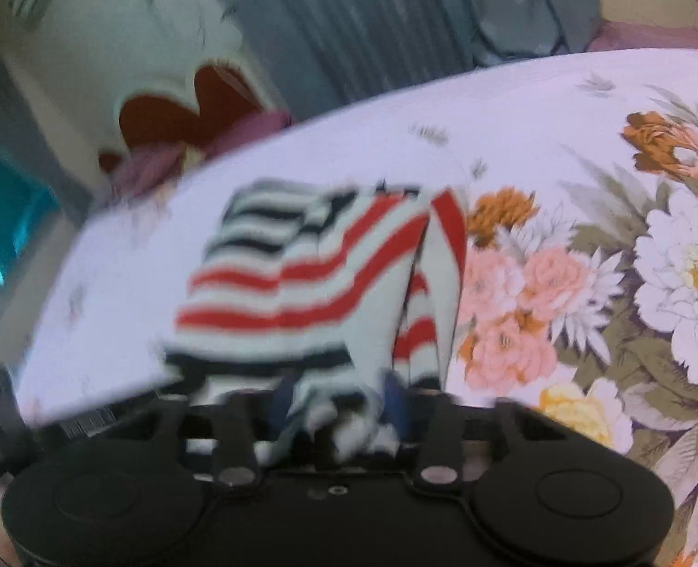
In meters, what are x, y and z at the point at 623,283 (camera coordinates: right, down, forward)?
(0.175, -0.002, 0.168)

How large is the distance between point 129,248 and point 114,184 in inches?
43.71

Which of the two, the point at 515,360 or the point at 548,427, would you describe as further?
the point at 515,360

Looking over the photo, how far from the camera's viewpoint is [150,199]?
649 mm

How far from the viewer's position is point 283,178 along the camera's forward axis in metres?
0.422

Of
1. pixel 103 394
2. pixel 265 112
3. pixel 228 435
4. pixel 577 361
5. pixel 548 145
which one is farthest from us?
pixel 265 112

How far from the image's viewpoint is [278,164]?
17.87 inches

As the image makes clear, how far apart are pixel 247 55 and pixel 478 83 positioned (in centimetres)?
136.7

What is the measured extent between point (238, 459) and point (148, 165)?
171.2 cm

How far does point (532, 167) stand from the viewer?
0.257 m

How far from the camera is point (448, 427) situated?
2.93 inches

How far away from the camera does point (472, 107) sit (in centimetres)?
34.8

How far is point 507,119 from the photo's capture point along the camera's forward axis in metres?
0.310

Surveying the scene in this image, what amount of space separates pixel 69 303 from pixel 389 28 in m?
1.399

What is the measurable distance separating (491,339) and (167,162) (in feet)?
5.437

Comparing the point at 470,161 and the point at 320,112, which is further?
the point at 320,112

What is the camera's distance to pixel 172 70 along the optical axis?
136.7cm

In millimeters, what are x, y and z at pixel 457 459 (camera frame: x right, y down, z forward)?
(22, 35, 60)

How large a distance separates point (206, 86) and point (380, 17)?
0.920 metres

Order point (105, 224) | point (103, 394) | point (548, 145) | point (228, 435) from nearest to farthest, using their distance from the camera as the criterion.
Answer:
point (228, 435) → point (548, 145) → point (103, 394) → point (105, 224)

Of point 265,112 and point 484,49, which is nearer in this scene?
point 484,49

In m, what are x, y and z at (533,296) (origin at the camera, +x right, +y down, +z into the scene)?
(0.117, 0.007, 0.196)

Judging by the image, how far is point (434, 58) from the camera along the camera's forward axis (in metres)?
1.149
